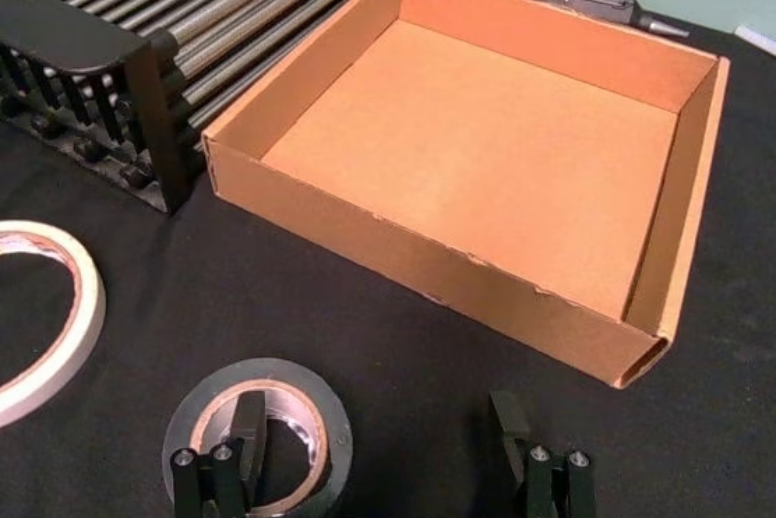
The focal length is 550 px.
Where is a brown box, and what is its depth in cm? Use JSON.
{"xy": [498, 150], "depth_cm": 29.8}
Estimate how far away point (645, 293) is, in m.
0.23
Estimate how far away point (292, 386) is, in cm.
19.4
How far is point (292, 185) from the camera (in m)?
0.23
